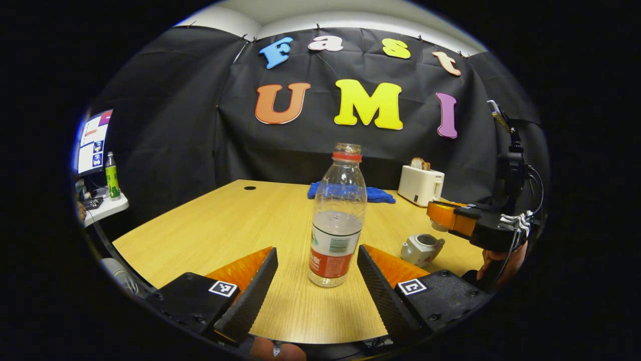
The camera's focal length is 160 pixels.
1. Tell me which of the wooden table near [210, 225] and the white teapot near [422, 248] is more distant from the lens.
That's the wooden table.
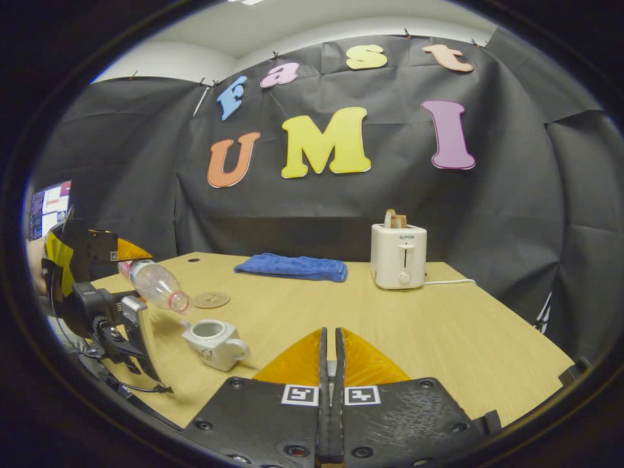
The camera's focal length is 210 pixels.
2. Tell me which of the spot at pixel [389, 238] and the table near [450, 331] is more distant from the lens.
That's the spot at pixel [389, 238].
